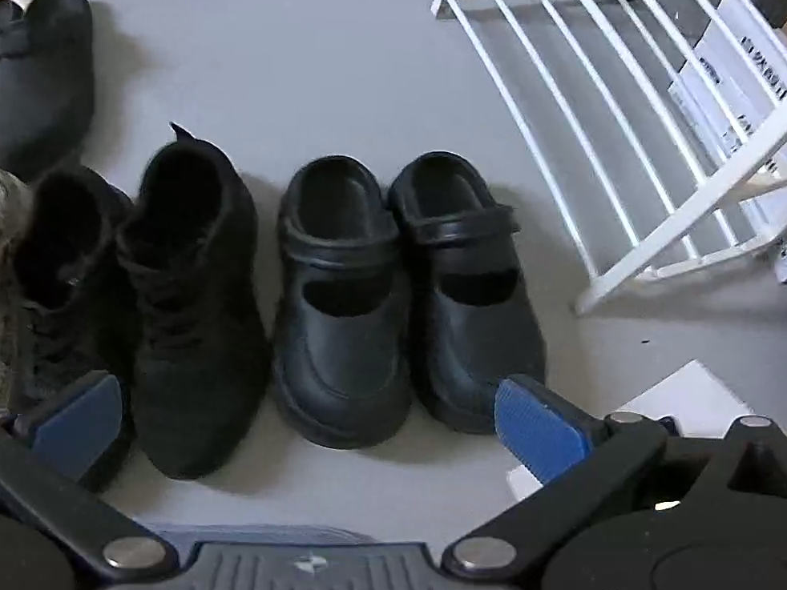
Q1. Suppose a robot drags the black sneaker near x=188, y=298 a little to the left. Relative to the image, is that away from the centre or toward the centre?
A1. away from the centre

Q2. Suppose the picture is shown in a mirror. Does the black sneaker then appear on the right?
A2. yes

